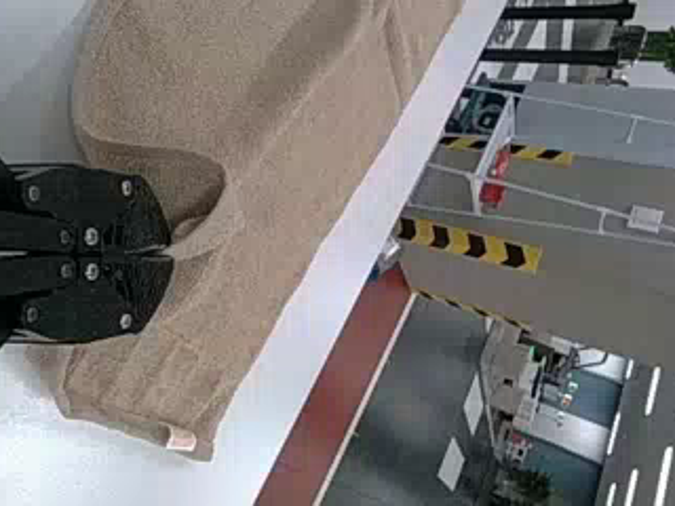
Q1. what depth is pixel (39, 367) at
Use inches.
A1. approx. 9.8 in

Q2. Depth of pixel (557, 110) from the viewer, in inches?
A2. approx. 96.9 in

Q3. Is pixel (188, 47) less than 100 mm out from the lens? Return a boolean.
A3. false

